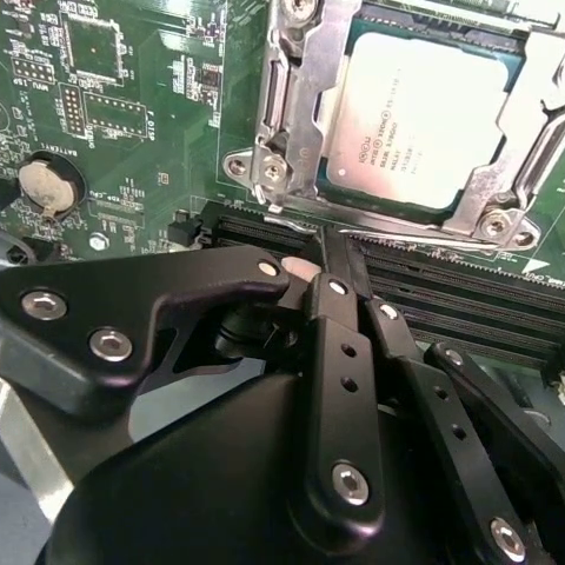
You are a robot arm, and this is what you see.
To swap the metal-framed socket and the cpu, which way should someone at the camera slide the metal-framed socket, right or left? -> Right
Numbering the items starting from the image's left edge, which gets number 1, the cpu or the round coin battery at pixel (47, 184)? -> The round coin battery
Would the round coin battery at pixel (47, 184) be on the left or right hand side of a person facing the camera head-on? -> Right
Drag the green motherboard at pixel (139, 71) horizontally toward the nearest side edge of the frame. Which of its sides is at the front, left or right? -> Left
